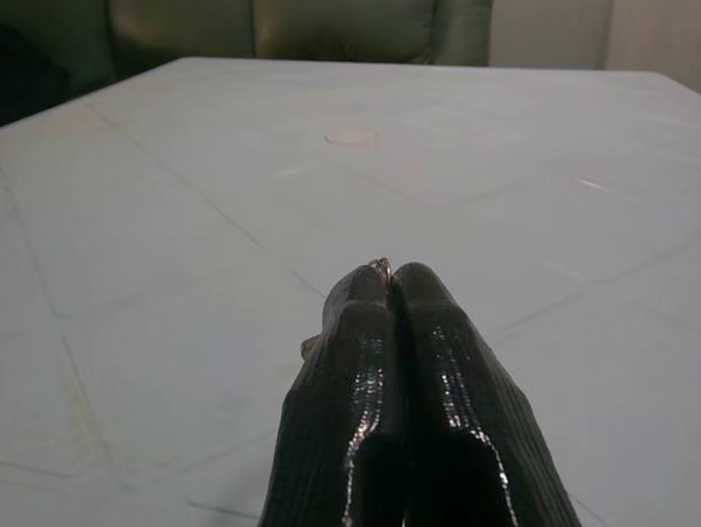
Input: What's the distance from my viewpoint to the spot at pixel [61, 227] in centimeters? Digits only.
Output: 29.1
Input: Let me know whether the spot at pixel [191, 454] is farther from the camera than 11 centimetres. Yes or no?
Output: yes
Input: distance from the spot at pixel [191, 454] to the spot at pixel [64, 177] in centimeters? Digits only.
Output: 30.3
